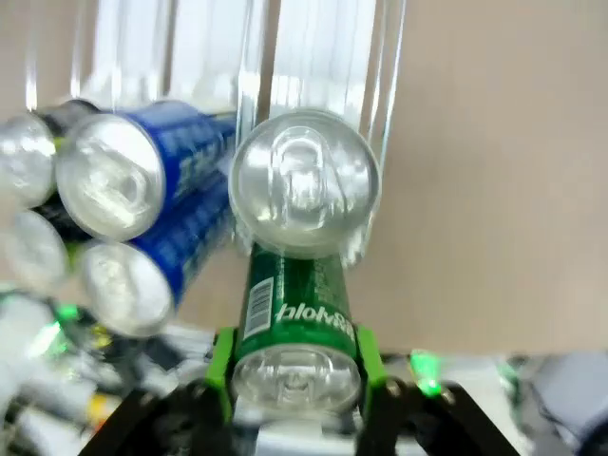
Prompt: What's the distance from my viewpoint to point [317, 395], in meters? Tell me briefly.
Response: The depth at point [317, 395] is 0.114 m.

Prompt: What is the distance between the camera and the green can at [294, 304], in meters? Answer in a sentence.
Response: The distance from the camera to the green can at [294, 304] is 0.127 m.

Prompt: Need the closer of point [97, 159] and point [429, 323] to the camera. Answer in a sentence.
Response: Comparing point [97, 159] and point [429, 323], the smaller distance from the camera belongs to point [97, 159].

